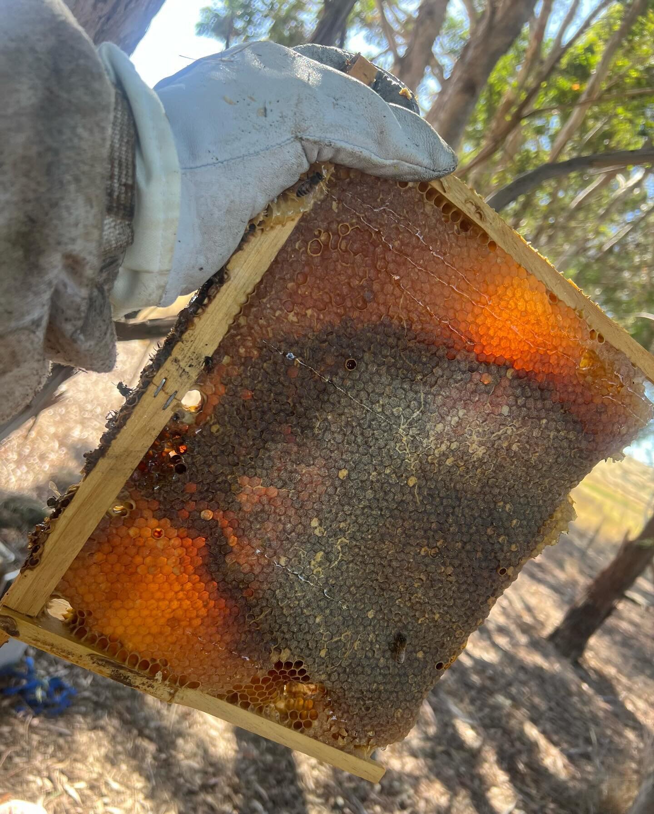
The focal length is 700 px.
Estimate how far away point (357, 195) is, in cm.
41.6
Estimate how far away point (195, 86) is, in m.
0.338
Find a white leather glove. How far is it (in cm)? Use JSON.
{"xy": [249, 155], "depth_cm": 34.6}
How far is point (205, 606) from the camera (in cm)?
45.7
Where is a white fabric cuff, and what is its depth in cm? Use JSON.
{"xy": [149, 191], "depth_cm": 31.3}
